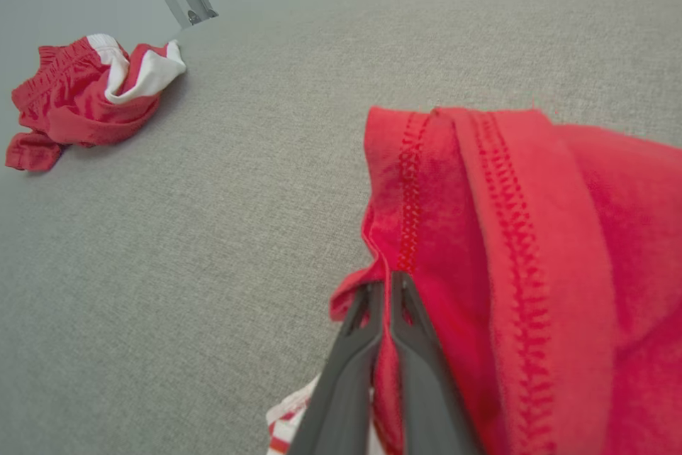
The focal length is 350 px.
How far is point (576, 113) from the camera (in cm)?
17.6
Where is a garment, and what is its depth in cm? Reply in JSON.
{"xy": [88, 100], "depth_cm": 26.5}
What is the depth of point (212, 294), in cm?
17.4
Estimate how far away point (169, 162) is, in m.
0.246
